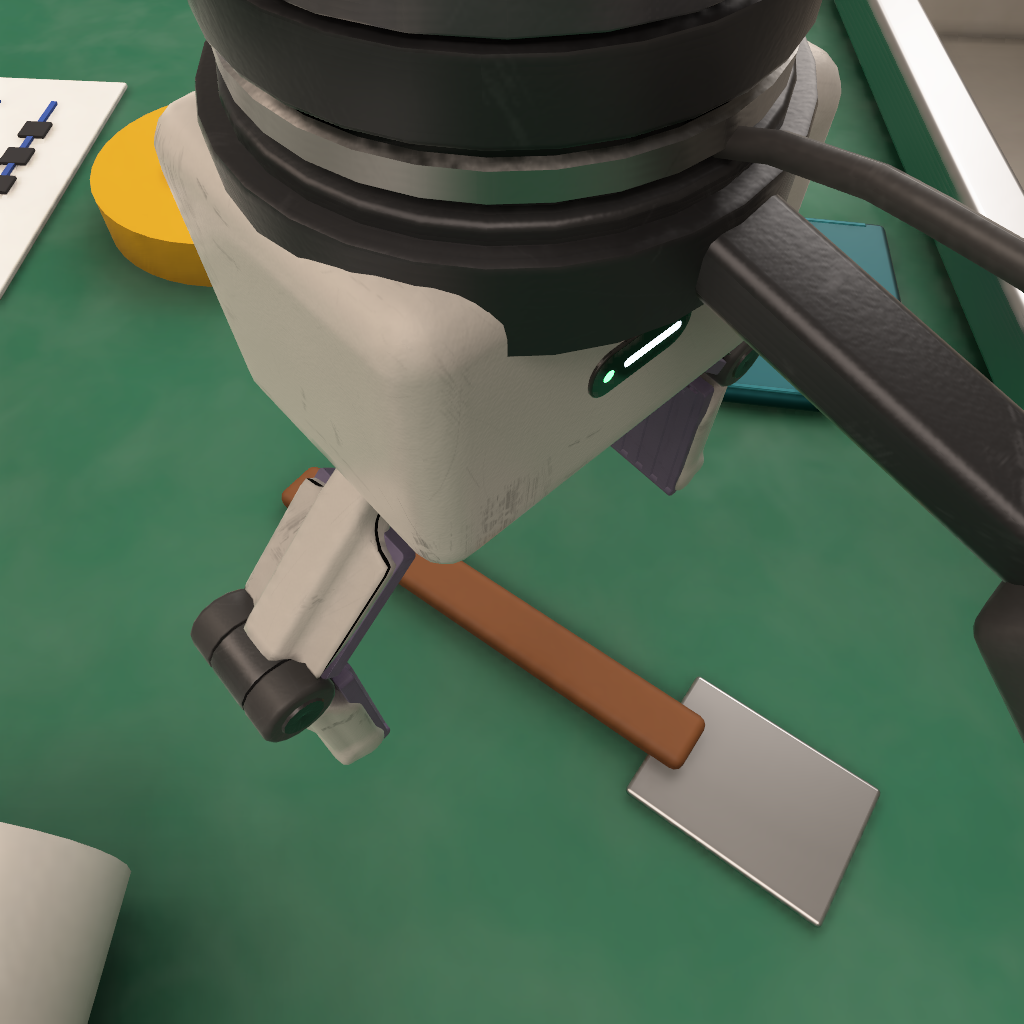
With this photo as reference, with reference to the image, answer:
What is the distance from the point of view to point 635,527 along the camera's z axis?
11.08 inches

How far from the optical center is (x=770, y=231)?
0.261ft

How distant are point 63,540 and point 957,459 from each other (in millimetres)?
279

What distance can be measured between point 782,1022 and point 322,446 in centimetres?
18.5

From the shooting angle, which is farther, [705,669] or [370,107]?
[705,669]

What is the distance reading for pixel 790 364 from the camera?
0.262ft

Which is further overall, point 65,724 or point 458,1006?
point 65,724

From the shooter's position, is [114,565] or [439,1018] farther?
[114,565]

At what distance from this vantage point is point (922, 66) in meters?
0.406

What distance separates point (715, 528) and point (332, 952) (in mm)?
177

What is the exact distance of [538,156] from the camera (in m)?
0.068

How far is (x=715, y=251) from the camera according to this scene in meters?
0.079

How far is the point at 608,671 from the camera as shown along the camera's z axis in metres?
0.242

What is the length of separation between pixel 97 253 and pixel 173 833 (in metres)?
0.264

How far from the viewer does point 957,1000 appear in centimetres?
20.2

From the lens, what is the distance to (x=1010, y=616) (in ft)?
0.241

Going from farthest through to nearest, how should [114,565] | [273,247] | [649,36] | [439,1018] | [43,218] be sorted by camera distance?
[43,218]
[114,565]
[439,1018]
[273,247]
[649,36]

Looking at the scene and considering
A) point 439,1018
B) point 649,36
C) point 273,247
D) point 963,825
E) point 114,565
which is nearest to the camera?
point 649,36

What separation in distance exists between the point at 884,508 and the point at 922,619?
0.045 meters

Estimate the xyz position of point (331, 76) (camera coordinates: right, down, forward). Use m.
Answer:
(-0.014, -0.035, 0.063)

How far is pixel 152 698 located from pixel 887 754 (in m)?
0.221

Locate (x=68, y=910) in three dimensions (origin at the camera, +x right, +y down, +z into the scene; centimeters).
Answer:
(-8.7, 7.9, 15.7)

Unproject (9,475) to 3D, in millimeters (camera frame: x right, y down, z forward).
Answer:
(-181, -13, 288)
